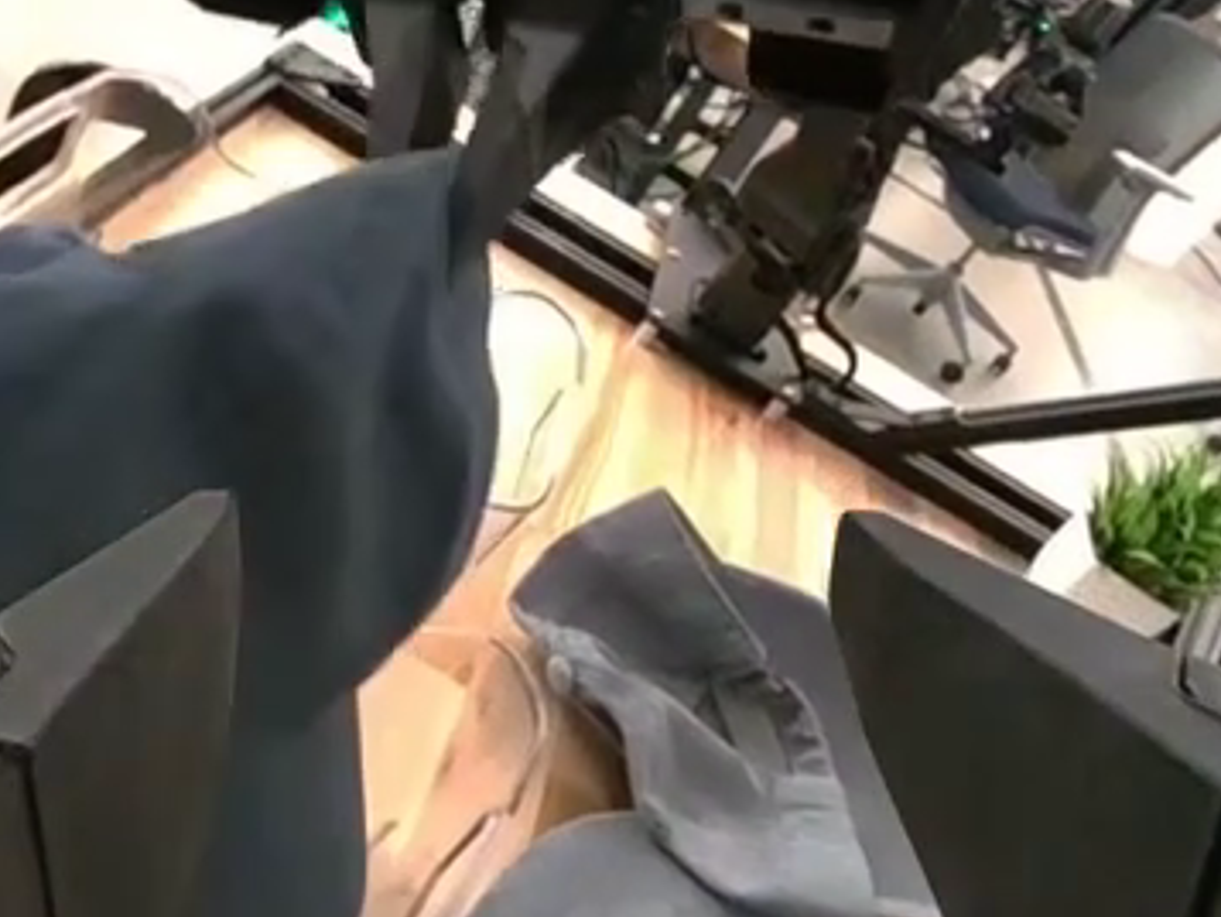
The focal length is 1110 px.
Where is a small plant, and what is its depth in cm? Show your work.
Location: (1185, 521)
Edge pixels: (1191, 446), (1191, 603)
Size in the image = 603 - 446 = 157 px
True size ≈ 10.0 cm
Depth = focal length * true size / size in the image = 1110 * 10.0 / 157 = 70.7 cm
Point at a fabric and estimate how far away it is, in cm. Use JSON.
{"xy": [593, 911], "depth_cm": 38.2}
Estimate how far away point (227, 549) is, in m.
0.096
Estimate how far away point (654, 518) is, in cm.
50.6
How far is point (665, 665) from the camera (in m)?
0.511
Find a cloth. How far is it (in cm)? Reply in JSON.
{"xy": [76, 408], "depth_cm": 17.9}
